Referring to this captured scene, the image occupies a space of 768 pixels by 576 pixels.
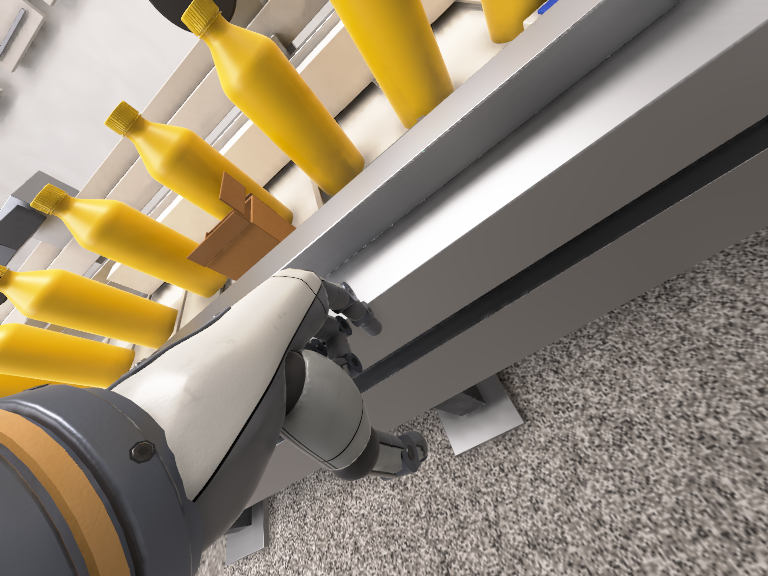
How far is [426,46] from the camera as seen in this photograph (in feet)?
1.408

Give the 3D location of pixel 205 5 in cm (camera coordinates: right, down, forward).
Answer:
(-23.3, -36.8, 36.7)

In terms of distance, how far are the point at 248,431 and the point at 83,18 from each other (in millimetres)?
3886

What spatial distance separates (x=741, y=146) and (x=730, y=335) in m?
0.736

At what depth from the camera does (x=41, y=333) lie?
660 millimetres

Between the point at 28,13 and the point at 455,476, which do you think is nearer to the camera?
the point at 455,476

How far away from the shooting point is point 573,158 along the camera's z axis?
0.189m

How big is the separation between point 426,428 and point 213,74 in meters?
1.290

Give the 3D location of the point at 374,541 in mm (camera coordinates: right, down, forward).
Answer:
(-34, 913, 1015)

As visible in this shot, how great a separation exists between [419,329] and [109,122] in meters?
0.565

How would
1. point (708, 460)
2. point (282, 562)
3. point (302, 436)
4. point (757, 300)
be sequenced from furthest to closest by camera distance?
1. point (282, 562)
2. point (757, 300)
3. point (708, 460)
4. point (302, 436)

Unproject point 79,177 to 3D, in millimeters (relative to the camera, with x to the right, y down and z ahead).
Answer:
(-3201, -1162, 2964)

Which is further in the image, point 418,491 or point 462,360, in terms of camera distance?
point 418,491

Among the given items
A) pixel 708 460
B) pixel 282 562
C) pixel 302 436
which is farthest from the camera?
pixel 282 562

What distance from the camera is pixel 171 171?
0.475m

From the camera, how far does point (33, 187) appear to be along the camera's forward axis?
0.839 m

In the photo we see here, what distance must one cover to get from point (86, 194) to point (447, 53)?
105.9cm

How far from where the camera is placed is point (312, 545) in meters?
1.133

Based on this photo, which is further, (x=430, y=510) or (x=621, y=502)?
(x=430, y=510)

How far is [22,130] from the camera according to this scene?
2593 mm

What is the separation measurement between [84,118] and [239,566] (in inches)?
151.38

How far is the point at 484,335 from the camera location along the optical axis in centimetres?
43.9

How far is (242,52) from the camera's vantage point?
393 millimetres
